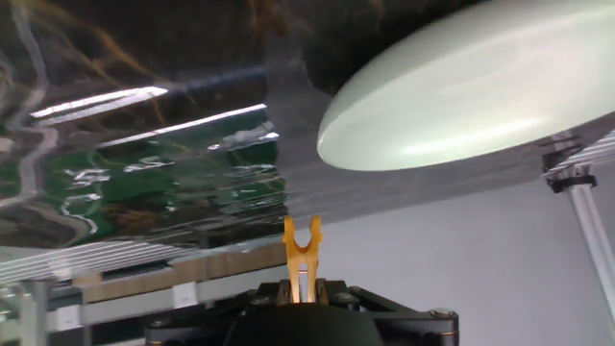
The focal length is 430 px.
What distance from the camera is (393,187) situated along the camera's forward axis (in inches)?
22.75

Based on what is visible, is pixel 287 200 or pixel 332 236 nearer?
pixel 287 200

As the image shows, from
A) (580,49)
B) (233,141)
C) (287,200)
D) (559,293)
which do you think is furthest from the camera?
(559,293)

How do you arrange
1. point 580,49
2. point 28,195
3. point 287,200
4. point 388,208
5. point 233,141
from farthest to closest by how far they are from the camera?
1. point 388,208
2. point 287,200
3. point 28,195
4. point 233,141
5. point 580,49

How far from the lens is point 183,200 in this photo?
0.420 m

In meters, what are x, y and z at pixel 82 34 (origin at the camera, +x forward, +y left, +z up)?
(0.156, 0.082, 0.048)

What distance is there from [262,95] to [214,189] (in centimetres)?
19.2

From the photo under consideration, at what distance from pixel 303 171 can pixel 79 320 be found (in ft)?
5.835

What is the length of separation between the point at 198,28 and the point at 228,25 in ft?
0.037

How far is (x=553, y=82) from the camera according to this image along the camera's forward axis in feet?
0.904

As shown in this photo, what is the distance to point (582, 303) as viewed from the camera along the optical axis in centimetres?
86.6

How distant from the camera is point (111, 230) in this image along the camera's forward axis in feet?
1.624

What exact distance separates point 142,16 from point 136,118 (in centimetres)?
8.6

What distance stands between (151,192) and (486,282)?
0.750 m

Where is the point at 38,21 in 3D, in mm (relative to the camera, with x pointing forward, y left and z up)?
(145, 91, 49)

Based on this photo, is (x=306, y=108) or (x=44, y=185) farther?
(x=44, y=185)

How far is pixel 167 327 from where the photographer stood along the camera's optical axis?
120 millimetres

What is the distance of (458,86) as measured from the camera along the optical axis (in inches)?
10.42

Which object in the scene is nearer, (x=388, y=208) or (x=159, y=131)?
(x=159, y=131)

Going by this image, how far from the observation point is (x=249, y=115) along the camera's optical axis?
252 millimetres

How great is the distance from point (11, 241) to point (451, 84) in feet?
1.471

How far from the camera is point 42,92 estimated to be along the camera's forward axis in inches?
7.39

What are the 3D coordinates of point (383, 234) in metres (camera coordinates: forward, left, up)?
(0.925, -0.157, -0.141)
